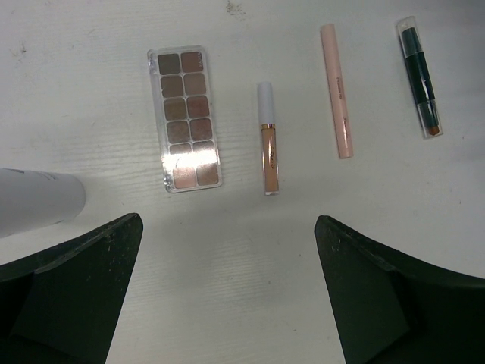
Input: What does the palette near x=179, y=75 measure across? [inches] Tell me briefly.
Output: The breadth of the palette near x=179, y=75 is about 2.1 inches.
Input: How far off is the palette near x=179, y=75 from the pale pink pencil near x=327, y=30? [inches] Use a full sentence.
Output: The straight-line distance between the pale pink pencil near x=327, y=30 and the palette near x=179, y=75 is 6.0 inches.
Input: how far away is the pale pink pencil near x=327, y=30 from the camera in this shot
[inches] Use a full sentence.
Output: Judging by eye, the pale pink pencil near x=327, y=30 is 11.3 inches from the camera.
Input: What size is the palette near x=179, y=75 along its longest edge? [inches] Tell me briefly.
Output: Along its longest axis, the palette near x=179, y=75 measures 5.2 inches.
